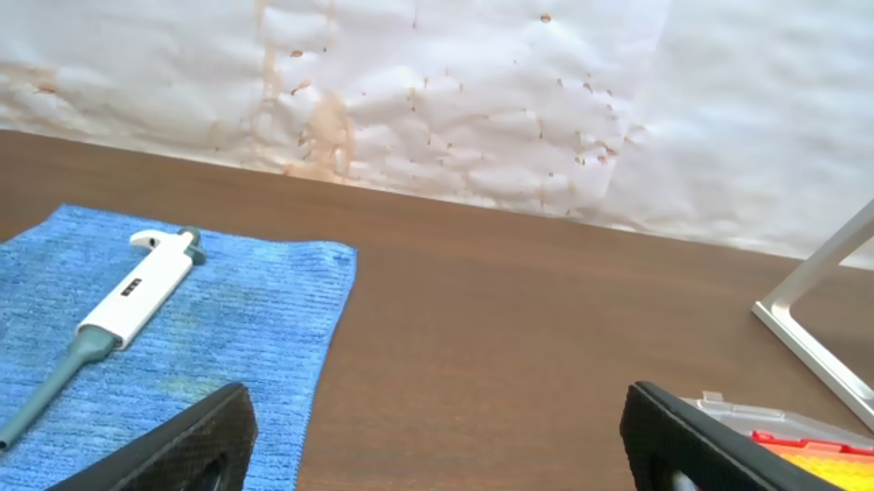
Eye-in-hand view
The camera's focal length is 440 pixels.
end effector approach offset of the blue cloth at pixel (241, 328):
19.3 centimetres
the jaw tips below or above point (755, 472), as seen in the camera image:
above
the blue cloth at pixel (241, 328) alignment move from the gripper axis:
15.5 centimetres left, 13.2 centimetres down
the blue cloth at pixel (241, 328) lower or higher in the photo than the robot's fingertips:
higher
